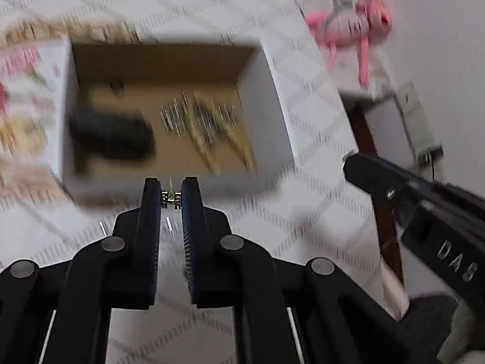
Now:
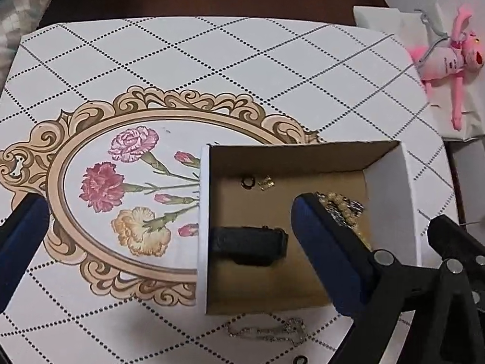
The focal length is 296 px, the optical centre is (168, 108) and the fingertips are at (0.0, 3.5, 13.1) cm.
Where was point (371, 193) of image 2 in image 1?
[244, 102]
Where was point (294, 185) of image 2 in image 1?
[164, 91]
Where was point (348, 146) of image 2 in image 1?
[208, 48]
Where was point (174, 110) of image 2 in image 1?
[57, 38]
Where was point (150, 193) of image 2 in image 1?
[30, 102]
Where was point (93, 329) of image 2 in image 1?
out of view
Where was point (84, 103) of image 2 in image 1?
out of view
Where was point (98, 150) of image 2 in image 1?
out of view
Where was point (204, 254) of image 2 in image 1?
[60, 128]
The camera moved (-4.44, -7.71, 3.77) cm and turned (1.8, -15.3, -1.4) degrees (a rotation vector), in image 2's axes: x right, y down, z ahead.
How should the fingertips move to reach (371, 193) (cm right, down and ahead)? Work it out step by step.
Same point in image 1: (244, 102)
Lens distortion: too large to triangulate
Depth: about 23.2 cm
Right of the camera: about 20.0 cm
Down from the camera: about 8.3 cm
Offset = (right, down, depth) - fingertips = (20.0, 8.3, 23.2) - (0.0, 3.5, 13.1) = (20.0, 4.8, 10.1) cm
Is that point where the fingertips would close? no
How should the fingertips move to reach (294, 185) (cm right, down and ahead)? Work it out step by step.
Same point in image 1: (164, 91)
Lens distortion: too large to triangulate
Depth: about 25.3 cm
Right of the camera: about 11.9 cm
Down from the camera: about 7.2 cm
Offset = (right, down, depth) - fingertips = (11.9, 7.2, 25.3) - (0.0, 3.5, 13.1) = (11.9, 3.7, 12.2) cm
Is that point where the fingertips would close? no
